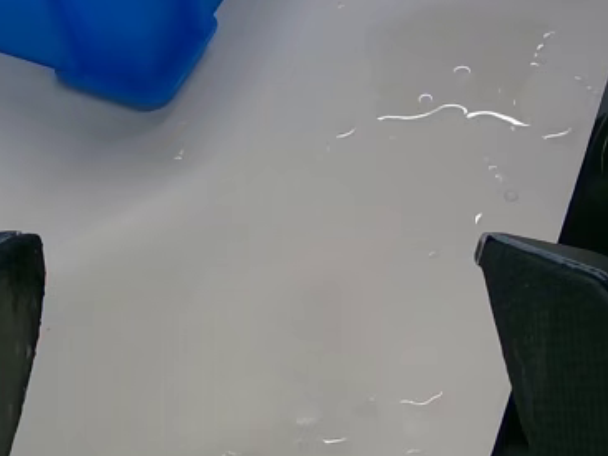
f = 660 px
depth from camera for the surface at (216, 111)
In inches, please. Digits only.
9
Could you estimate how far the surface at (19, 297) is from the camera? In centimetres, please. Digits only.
8
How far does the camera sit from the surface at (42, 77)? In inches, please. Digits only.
10
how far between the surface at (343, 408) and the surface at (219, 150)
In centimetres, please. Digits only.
10
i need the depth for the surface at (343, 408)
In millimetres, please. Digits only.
174
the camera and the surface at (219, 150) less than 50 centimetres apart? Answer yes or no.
Yes.
